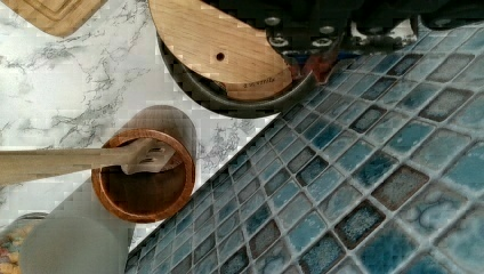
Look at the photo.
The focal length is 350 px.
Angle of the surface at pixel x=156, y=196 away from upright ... 3°
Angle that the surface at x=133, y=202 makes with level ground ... 89°
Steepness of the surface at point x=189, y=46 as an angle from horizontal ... 22°
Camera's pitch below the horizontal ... 73°
